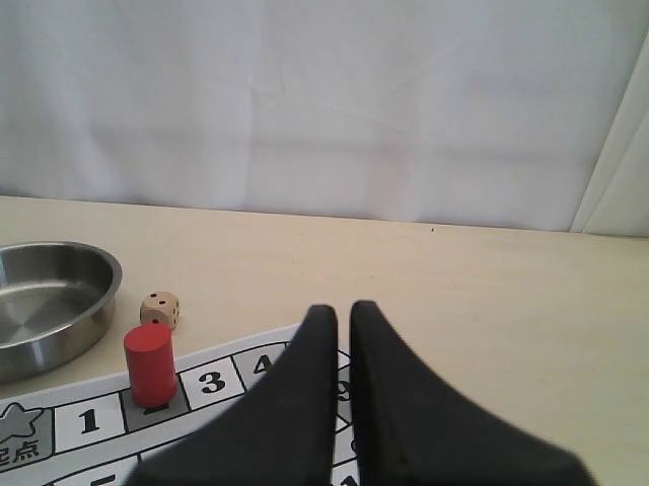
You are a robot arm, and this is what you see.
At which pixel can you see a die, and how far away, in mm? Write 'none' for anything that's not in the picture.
161,309, 462 millimetres

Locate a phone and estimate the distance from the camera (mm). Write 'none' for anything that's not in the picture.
none

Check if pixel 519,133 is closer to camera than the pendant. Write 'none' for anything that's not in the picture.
none

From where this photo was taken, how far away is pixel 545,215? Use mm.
727

